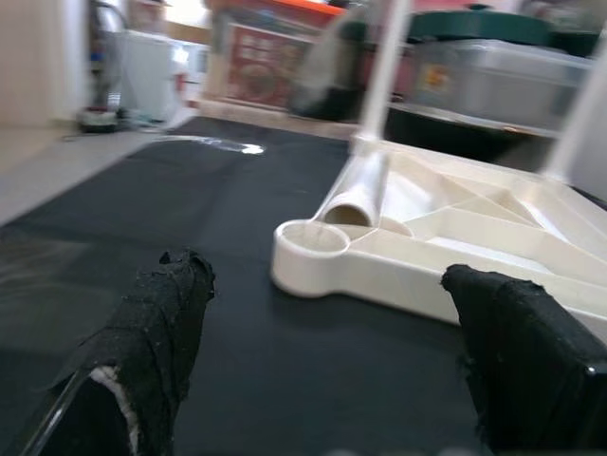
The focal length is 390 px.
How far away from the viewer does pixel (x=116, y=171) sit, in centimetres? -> About 43.8 centimetres.
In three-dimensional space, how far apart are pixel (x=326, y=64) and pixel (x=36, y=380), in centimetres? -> About 101.5 centimetres apart.
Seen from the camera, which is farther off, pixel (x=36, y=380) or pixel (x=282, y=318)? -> It's pixel (x=282, y=318).
